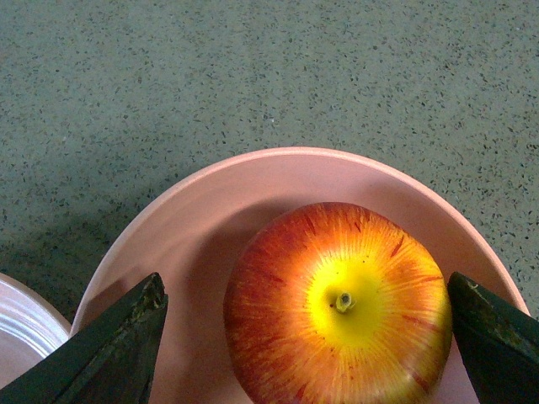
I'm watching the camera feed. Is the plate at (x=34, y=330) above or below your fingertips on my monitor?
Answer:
In the image, the plate at (x=34, y=330) is below the fingertips.
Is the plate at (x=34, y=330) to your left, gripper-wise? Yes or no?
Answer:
yes
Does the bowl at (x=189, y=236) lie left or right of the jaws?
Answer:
Horizontally, the bowl at (x=189, y=236) is offset from the gripper to the left.
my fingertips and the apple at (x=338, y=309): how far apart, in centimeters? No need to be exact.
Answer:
The gap between the jaw tips and the apple at (x=338, y=309) is about 2 cm.
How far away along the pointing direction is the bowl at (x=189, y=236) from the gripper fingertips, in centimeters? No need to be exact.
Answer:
The forward offset of the bowl at (x=189, y=236) from the gripper's fingertips along the gripper's pointing direction is 3 cm.
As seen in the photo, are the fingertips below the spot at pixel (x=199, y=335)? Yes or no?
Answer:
No.
